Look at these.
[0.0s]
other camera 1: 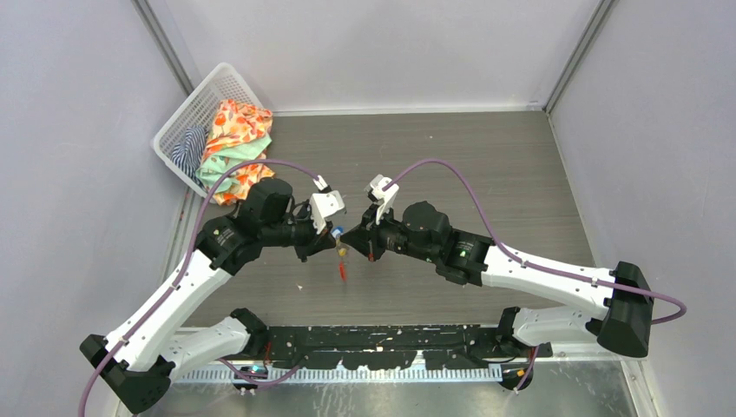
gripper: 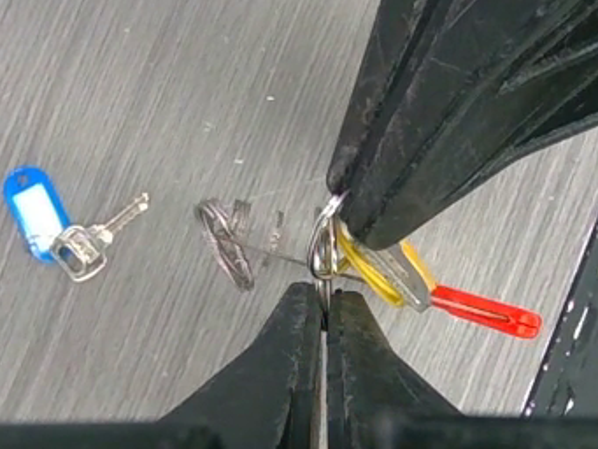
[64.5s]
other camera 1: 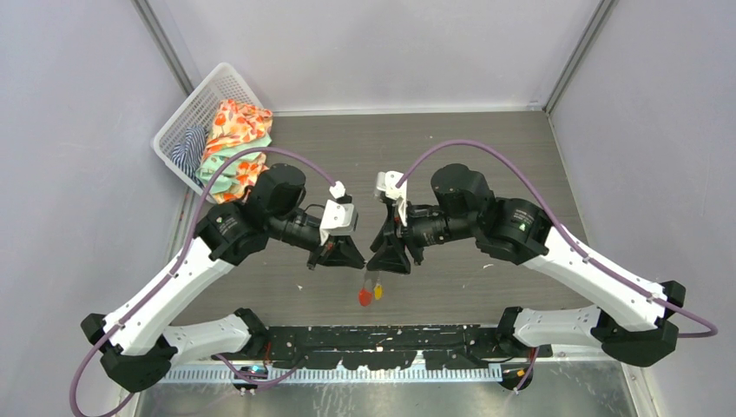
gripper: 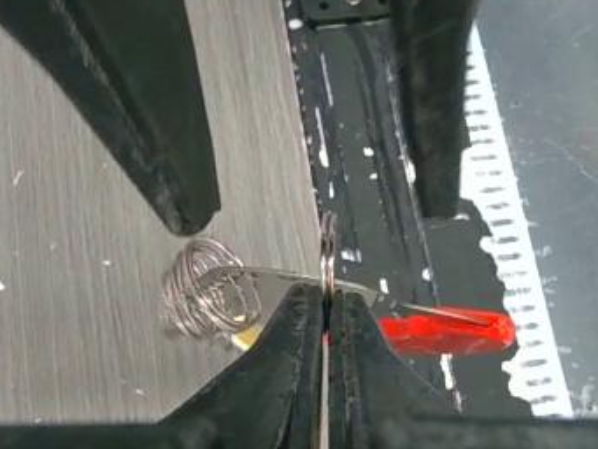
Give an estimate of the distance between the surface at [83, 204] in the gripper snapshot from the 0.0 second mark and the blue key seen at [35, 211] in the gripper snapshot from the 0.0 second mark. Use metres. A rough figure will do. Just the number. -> 0.02
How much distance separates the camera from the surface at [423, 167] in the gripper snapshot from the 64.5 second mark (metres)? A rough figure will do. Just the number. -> 0.11
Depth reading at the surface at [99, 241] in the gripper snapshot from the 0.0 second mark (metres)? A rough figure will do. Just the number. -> 0.37
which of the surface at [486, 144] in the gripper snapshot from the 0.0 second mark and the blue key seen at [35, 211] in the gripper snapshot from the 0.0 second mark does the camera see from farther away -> blue key seen at [35, 211] in the gripper snapshot from the 0.0 second mark
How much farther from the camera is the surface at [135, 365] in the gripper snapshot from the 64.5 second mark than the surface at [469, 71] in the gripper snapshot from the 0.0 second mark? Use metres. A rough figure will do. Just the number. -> 0.34
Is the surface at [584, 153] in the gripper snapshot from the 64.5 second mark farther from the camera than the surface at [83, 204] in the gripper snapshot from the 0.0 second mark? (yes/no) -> Yes
